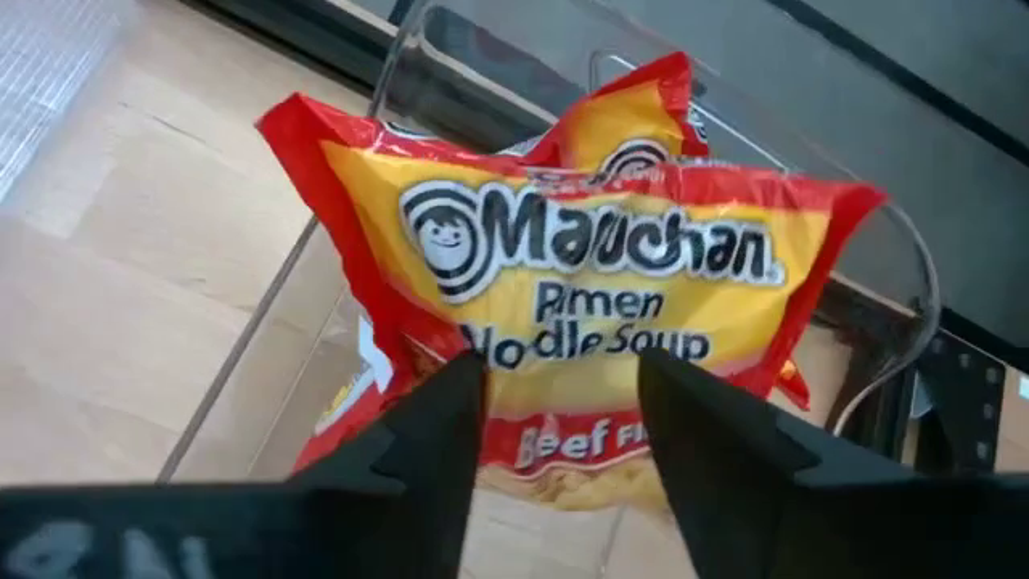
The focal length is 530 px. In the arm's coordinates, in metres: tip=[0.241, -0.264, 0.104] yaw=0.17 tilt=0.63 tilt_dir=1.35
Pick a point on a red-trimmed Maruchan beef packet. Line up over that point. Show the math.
Red-trimmed Maruchan beef packet: at (561, 290)
Where the gripper would land: (562, 379)
Gap right in the picture ≈ -0.003 m
Gap up in the picture ≈ 0.017 m
Picture right, in the arm's axes = (cos(yaw), sin(yaw)) = (cos(0.17), sin(0.17)) = (0.986, 0.169)
Picture up, in the arm's axes = (-sin(yaw), cos(yaw)) = (-0.169, 0.986)
Move = gap right × picture right + gap up × picture up = -0.003 × (0.986, 0.169) + 0.017 × (-0.169, 0.986) = (-0.006, 0.016) m
Goal = tip + move = (0.241, -0.264) + (-0.006, 0.016) = (0.235, -0.248) m
Distance to move = √((-0.006)² + 0.016²) = 0.017 m
Already lined up (within 0.02 m)? 0.017 < 0.02, so yes
